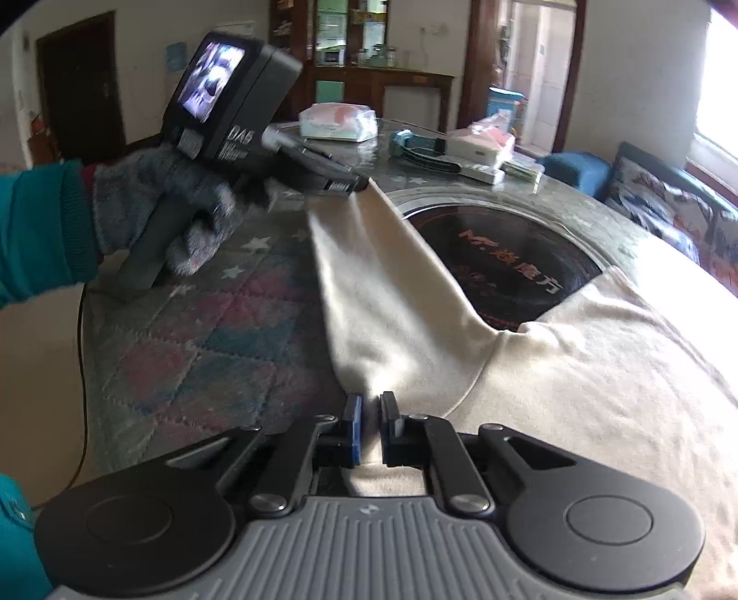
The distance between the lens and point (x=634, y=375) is 191 millimetres.
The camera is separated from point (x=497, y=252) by 306 millimetres.
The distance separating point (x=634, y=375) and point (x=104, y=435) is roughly 348 millimetres.
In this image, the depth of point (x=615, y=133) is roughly 1360 millimetres.
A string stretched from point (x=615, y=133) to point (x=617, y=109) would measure 154 millimetres.
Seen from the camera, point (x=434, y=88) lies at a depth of 2072 millimetres.
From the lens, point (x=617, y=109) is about 1270 millimetres away.
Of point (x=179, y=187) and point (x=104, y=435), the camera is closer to point (x=104, y=435).
